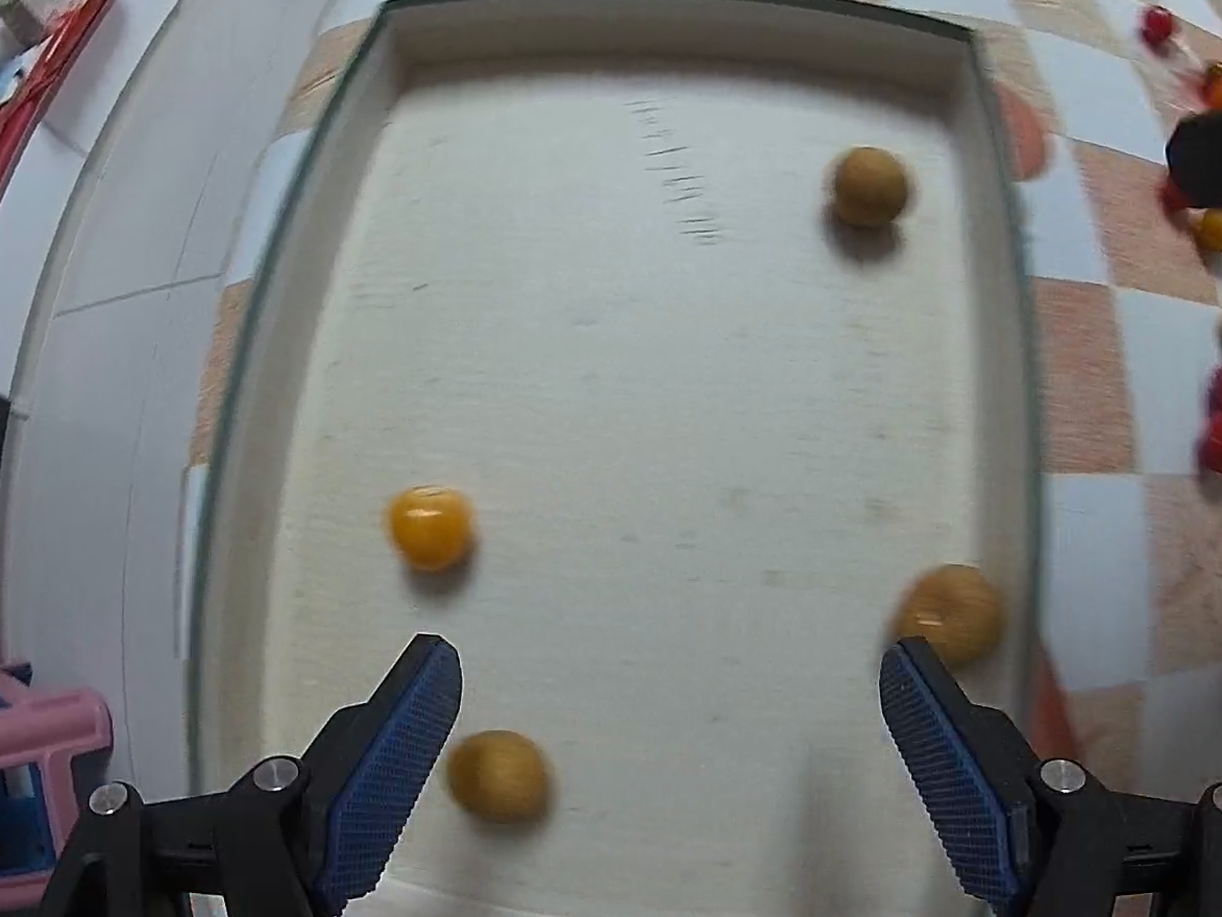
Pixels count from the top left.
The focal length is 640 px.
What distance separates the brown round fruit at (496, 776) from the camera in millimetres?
About 131 mm.

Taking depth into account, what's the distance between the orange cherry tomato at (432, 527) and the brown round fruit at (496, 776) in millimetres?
About 61 mm.

